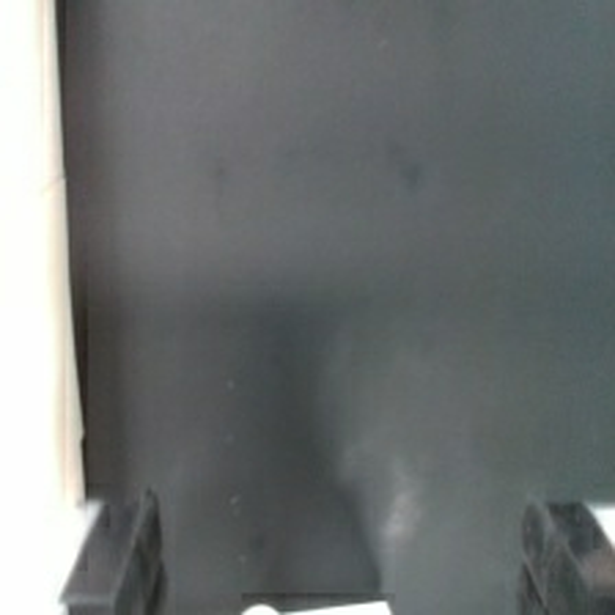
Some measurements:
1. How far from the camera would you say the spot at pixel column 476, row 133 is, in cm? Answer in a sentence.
From where the picture was taken, the spot at pixel column 476, row 133 is about 15.5 cm away.
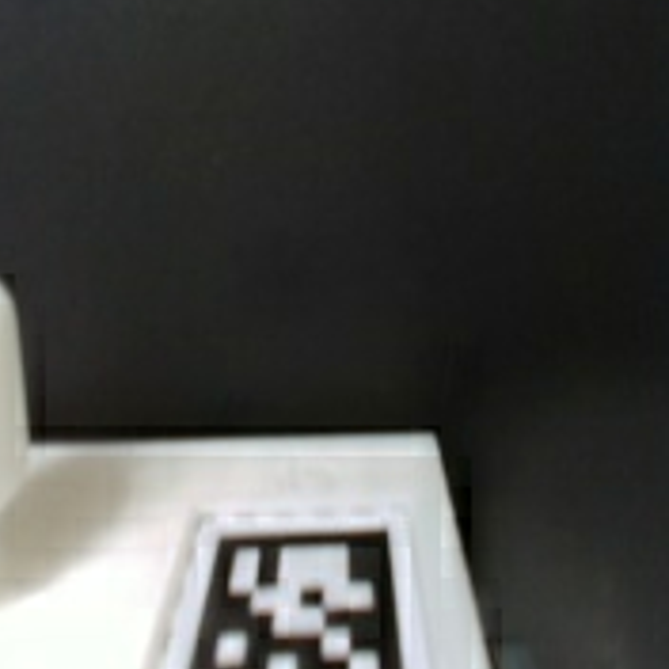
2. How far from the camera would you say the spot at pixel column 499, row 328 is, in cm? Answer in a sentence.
From where the picture was taken, the spot at pixel column 499, row 328 is about 8.9 cm away.
